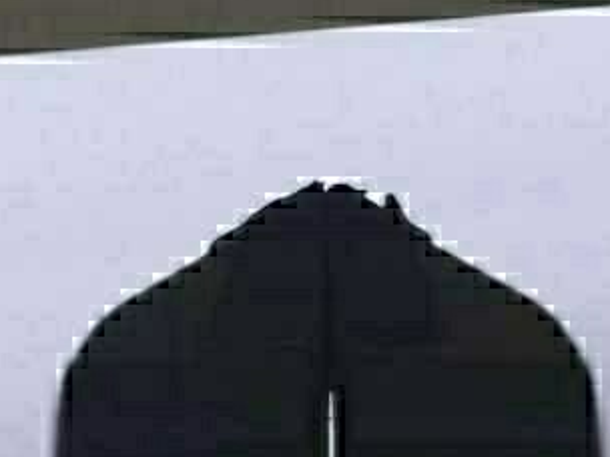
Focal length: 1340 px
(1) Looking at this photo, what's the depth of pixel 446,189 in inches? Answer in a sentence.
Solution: In camera coordinates, pixel 446,189 has a depth of 28.0 inches.
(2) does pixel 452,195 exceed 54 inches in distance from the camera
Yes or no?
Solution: No
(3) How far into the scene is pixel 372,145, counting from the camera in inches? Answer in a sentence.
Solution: The estimated depth of pixel 372,145 from the camera is 28.5 inches.
